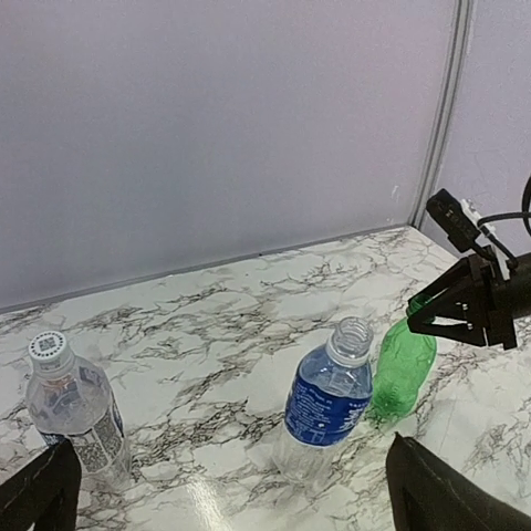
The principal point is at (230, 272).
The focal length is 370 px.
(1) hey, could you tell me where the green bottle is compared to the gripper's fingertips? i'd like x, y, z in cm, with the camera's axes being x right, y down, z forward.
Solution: (18.3, 3.4, 26.1)
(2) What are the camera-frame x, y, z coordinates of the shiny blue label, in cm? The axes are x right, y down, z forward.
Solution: (6.7, 11.0, 26.1)
